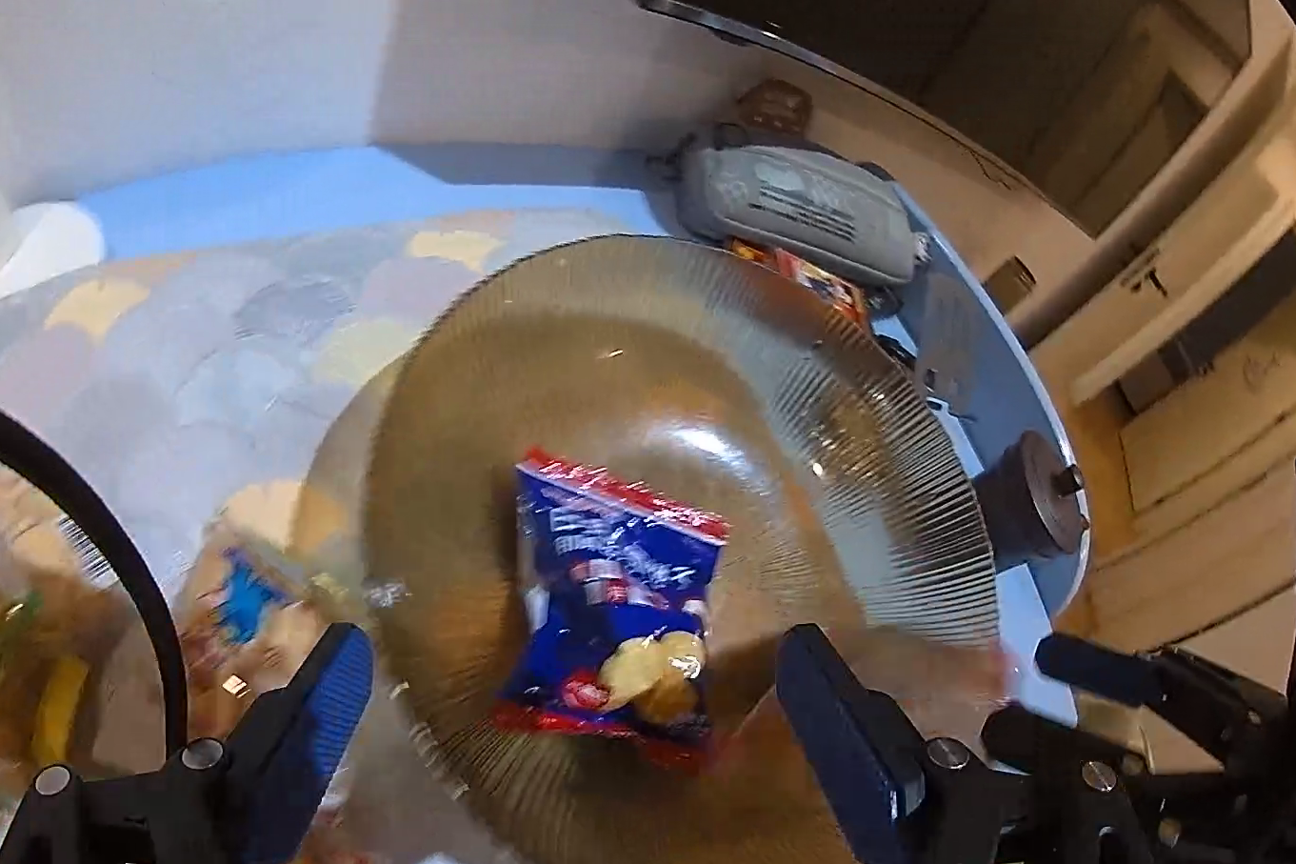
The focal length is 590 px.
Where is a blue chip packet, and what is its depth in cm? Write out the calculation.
Position in the image: (615, 611)
Edges: (523, 599), (708, 614)
Span in pixels = √((708 − 523)² + (614 − 599)²) = 186 px
Real span ≈ 6.5 cm
Distance = focal length × real span / span in pixels = 590 × 6.5 / 186 = 20.6 cm
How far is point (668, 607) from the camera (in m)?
0.20
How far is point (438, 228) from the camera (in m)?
0.31
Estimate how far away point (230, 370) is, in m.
0.23
